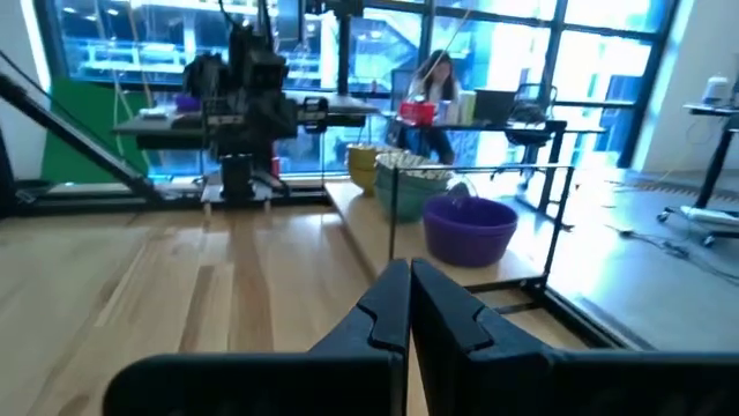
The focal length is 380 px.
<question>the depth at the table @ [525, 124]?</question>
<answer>Around 9.3 ft.</answer>
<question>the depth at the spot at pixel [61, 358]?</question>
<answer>Around 1.1 ft.</answer>
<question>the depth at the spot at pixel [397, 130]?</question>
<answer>Around 8.7 ft.</answer>
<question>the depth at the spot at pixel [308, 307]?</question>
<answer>Around 1.4 ft.</answer>
